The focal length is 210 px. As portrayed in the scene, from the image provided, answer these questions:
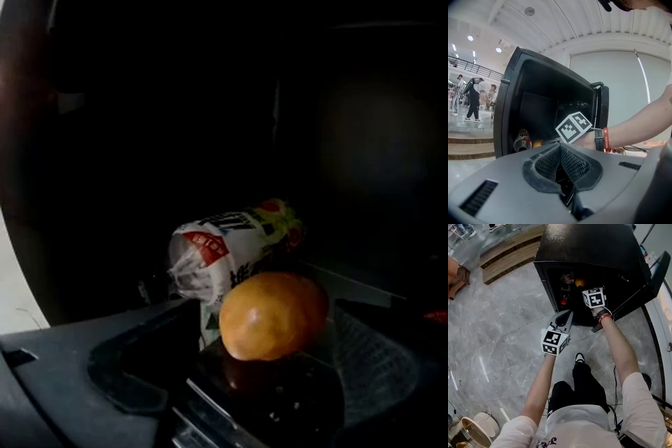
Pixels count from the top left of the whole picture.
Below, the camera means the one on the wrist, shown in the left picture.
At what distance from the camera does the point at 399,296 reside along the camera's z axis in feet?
0.68

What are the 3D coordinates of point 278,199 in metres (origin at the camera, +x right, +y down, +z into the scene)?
(0.079, -0.035, 0.292)

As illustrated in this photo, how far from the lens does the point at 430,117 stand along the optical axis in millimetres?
141

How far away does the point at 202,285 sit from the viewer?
192 millimetres

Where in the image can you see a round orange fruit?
(272, 315)

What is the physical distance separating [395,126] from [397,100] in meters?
0.03

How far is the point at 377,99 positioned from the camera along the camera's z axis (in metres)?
0.18

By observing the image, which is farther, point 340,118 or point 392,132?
point 340,118

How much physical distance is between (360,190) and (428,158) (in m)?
0.09

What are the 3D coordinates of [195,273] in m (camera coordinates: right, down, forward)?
(-0.027, 0.045, 0.191)

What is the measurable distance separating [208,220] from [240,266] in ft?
0.18

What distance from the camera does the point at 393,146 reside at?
0.598 feet

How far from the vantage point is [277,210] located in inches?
10.56

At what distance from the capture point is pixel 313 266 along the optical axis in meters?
0.30

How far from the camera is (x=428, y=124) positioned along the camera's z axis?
145 mm

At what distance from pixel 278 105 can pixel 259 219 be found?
0.18 meters
